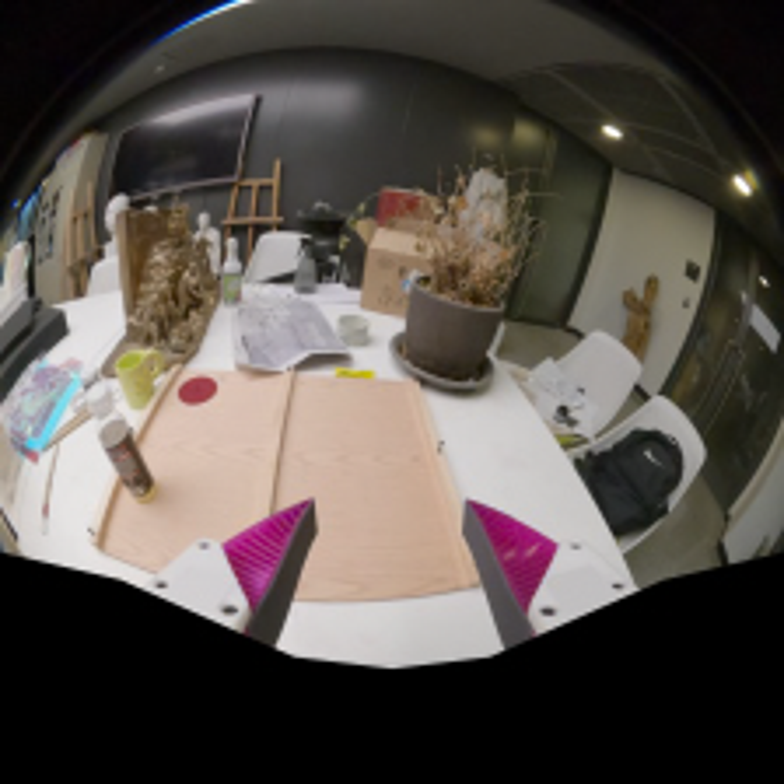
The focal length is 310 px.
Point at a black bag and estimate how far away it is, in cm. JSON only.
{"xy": [638, 477], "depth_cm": 71.6}
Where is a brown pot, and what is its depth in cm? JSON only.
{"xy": [453, 330], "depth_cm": 62.4}
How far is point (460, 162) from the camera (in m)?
2.076
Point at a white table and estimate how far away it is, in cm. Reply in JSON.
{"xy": [526, 439], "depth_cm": 60.6}
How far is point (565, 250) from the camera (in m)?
2.985
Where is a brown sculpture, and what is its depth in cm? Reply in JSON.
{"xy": [162, 288], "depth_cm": 51.5}
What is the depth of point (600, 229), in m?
2.854
